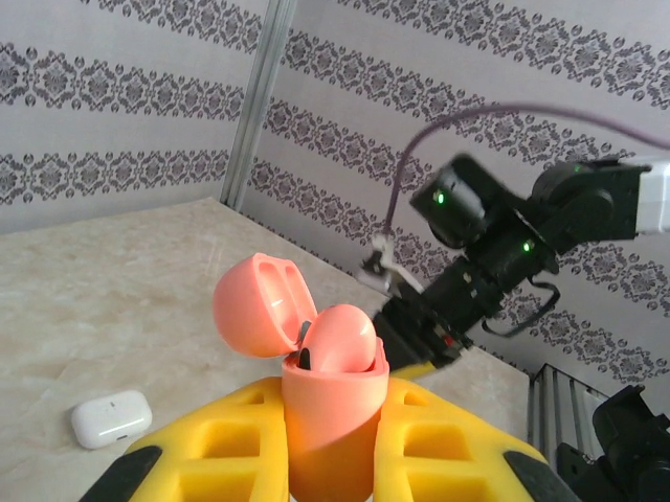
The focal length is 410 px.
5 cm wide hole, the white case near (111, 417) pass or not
Yes.

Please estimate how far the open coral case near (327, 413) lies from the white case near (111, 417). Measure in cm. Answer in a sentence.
Taking depth into account, the open coral case near (327, 413) and the white case near (111, 417) are 34.5 cm apart.

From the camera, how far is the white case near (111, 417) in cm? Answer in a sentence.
Seen from the camera, the white case near (111, 417) lies at a depth of 34.4 cm.

